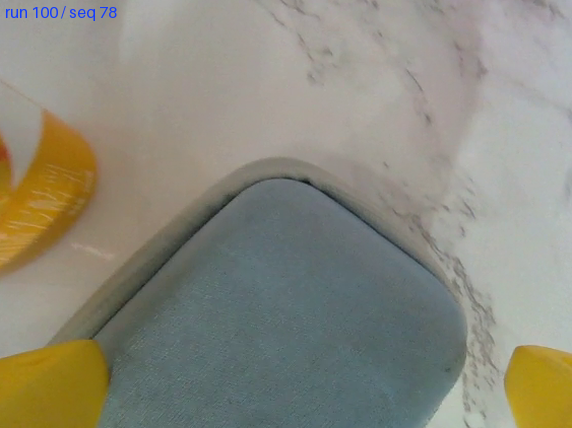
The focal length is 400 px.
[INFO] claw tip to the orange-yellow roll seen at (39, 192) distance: 3.3 in
